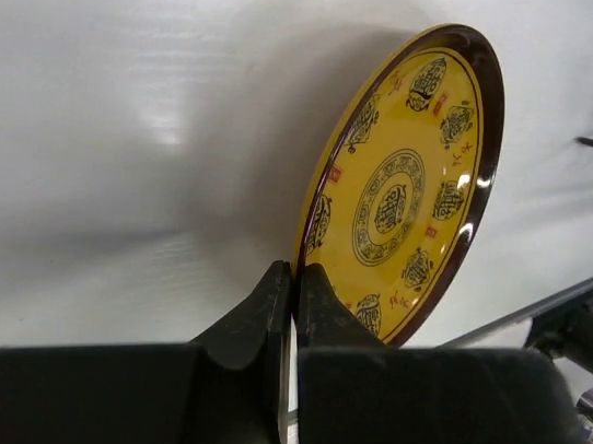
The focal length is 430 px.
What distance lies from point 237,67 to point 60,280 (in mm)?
92

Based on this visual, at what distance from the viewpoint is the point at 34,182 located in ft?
0.42

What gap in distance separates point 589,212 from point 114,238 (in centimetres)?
42.0

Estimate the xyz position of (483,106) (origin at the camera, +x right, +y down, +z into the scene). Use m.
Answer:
(0.089, -0.055, 0.200)

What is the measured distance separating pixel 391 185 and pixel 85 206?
0.12 m

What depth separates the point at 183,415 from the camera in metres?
0.03

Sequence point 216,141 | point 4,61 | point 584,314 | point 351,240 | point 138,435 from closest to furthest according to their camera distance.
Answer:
point 138,435, point 4,61, point 216,141, point 351,240, point 584,314

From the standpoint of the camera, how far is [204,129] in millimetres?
148

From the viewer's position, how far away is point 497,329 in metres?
0.38

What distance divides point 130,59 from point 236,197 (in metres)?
0.06

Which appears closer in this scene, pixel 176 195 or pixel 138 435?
pixel 138 435

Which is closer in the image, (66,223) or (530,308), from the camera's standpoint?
(66,223)

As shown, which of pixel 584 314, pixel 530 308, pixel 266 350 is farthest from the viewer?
pixel 584 314

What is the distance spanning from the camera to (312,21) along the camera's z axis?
154mm

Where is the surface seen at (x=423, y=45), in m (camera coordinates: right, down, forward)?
(0.045, -0.063, 0.149)

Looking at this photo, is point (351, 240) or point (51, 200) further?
point (351, 240)

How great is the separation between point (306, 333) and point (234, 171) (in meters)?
0.09

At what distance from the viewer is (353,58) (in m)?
0.17

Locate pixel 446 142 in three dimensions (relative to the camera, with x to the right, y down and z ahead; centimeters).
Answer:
(7.3, -3.8, 20.3)

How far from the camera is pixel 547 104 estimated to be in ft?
0.88

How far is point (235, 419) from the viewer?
5.3 centimetres

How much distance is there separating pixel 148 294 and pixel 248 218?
0.05 meters

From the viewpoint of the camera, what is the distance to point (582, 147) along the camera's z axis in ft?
1.07
